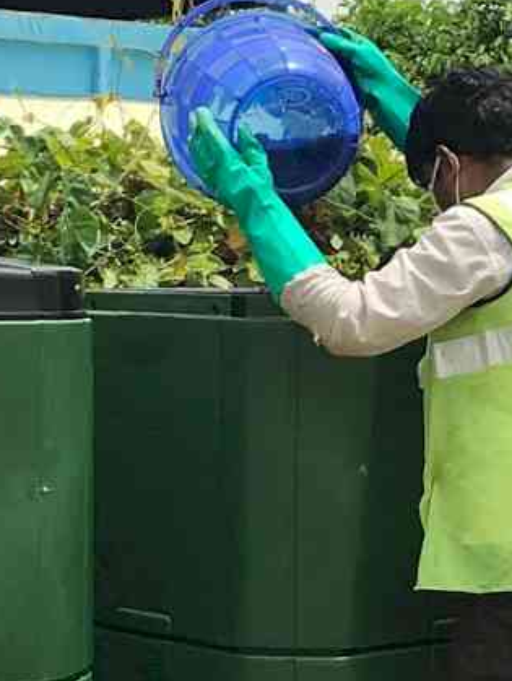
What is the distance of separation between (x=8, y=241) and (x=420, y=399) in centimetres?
100

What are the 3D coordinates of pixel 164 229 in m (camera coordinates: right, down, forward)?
(-0.16, -0.20, 3.66)

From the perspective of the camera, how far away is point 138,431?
309 centimetres

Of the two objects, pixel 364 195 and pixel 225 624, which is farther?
pixel 364 195

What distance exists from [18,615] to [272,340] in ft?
2.08

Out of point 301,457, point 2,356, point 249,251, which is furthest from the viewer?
point 249,251

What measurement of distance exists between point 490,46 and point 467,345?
864 centimetres

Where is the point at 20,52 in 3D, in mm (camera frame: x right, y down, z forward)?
(-2042, -2498, 17686)

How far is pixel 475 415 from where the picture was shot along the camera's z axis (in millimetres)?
2836

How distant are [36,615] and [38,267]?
1.42 ft

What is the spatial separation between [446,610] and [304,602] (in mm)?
241

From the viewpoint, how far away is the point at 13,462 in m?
2.45

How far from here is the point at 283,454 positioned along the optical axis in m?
2.90

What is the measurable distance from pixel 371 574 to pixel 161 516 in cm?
34

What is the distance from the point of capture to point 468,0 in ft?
37.7

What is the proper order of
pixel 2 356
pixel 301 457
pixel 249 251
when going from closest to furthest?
pixel 2 356 < pixel 301 457 < pixel 249 251

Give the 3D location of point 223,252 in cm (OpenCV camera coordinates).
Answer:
(-6, -16, 369)

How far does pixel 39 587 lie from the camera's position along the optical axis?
247cm

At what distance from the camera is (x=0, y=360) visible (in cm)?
244

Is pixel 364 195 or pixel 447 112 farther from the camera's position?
pixel 364 195

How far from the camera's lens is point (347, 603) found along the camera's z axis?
293 cm

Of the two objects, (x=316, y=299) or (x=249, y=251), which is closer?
(x=316, y=299)

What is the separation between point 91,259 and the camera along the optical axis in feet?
11.7
